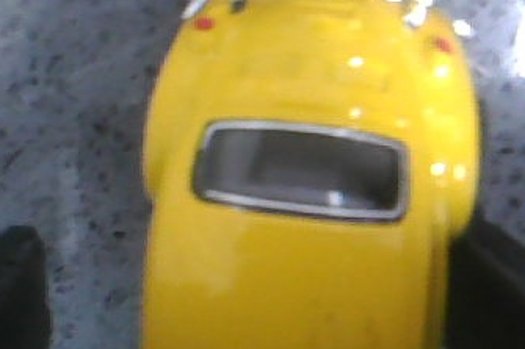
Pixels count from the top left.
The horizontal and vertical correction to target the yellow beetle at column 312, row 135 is 0.008m right and 0.038m up.
